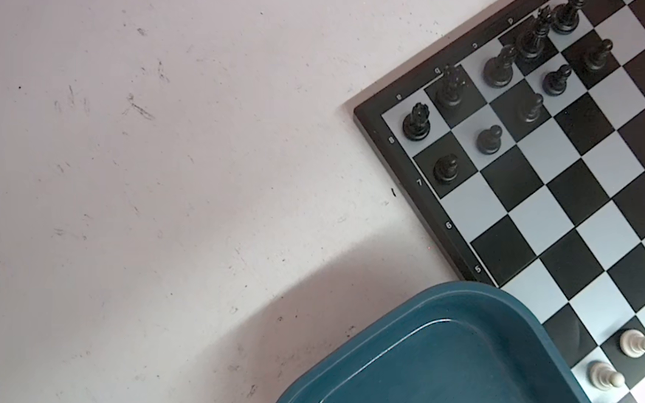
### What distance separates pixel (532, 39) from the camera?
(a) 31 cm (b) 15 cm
(a) 31 cm

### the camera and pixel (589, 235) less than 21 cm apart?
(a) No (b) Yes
(a) No

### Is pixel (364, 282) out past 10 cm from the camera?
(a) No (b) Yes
(b) Yes

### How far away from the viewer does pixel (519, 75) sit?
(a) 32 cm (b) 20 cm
(a) 32 cm

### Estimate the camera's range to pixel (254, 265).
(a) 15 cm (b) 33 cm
(b) 33 cm

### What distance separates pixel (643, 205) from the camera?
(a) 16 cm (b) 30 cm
(b) 30 cm

